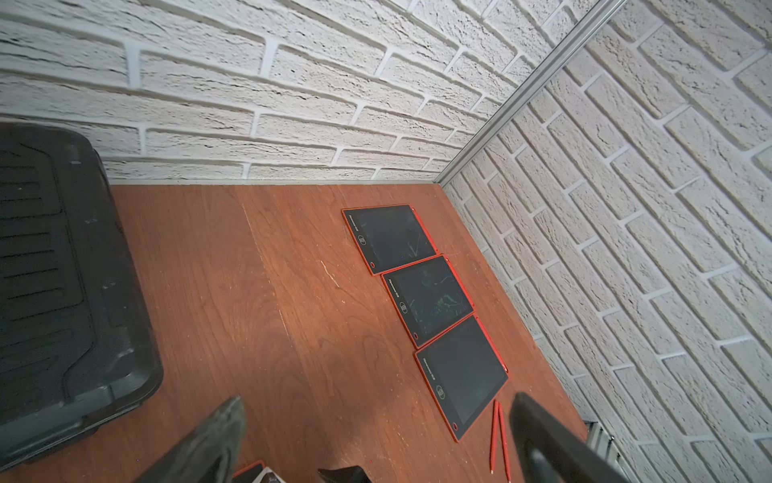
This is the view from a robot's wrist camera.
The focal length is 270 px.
The along-axis distance from the fingertips to the black case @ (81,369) works out to 0.082 meters.
Measured sideways from the fingers, the position of the black case is 0.229 meters to the left.
